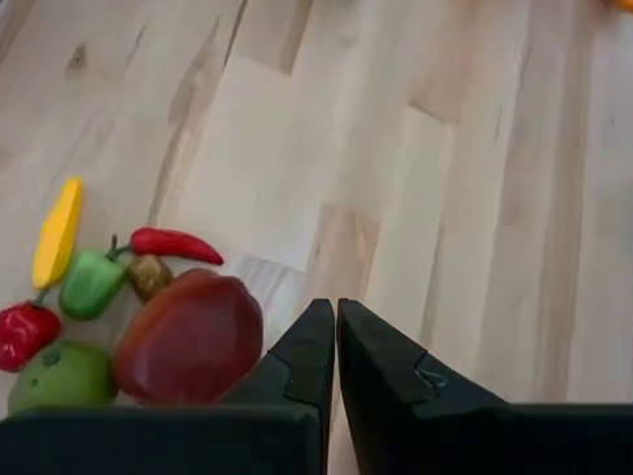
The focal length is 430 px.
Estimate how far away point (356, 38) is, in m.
0.313
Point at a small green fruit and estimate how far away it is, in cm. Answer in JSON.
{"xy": [65, 376], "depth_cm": 19.1}
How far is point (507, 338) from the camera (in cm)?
30.4
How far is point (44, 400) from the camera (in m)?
0.185
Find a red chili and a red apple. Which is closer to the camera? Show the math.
Red chili: pixel (153, 242), depth ≈ 24.1 cm
Red apple: pixel (191, 343), depth ≈ 19.2 cm
Comparison: 19.2 < 24.1
Closer: red apple
